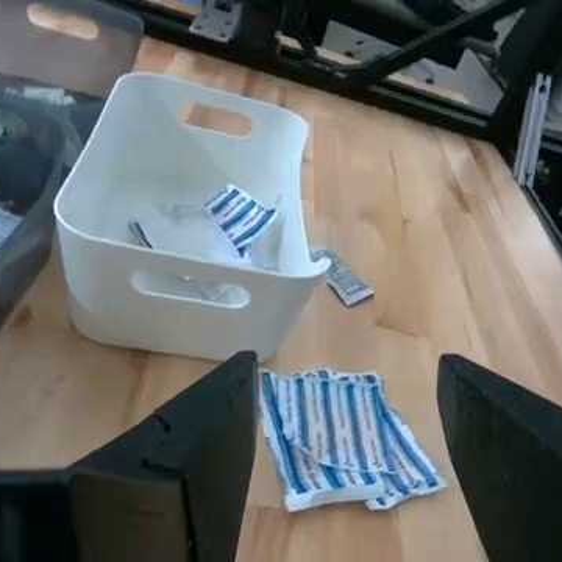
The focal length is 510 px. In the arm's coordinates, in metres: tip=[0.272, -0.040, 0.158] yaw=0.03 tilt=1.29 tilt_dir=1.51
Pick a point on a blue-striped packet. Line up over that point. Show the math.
Blue-striped packet: pixel (320, 484)
Where the gripper would land: below the image
Offset right in the image ≈ 0.043 m
Offset up in the image ≈ 0.068 m
Image right, in the arm's axes = (cos(yaw), sin(yaw)) = (cos(0.03), sin(0.03)) = (1.000, 0.030)
Image up, in the arm's axes = (-sin(yaw), cos(yaw)) = (-0.030, 1.000)
Move = offset right × image right + offset up × image up = 0.043 × (1.000, 0.030) + 0.068 × (-0.030, 1.000) = (0.041, 0.069) m
Target = tip + move = (0.272, -0.040) + (0.041, 0.069) = (0.313, 0.029) m
Distance to move = √(0.041² + 0.069²) = 0.080 m
Already lined up (within 0.02 m)? 0.080 ≥ 0.02, so no
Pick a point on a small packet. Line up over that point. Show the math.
Small packet: pixel (352, 289)
Where the gripper would land: below the image
Offset right in the image ≈ 0.067 m
Offset up in the image ≈ 0.227 m
Image right, in the arm's axes = (cos(yaw), sin(yaw)) = (cos(0.03), sin(0.03)) = (1.000, 0.030)
Image up, in the arm's axes = (-sin(yaw), cos(yaw)) = (-0.030, 1.000)
Move = offset right × image right + offset up × image up = 0.067 × (1.000, 0.030) + 0.227 × (-0.030, 1.000) = (0.060, 0.229) m
Target = tip + move = (0.272, -0.040) + (0.060, 0.229) = (0.332, 0.189) m
Distance to move = √(0.060² + 0.229²) = 0.237 m
Already lined up (within 0.02 m)? 0.237 ≥ 0.02, so no
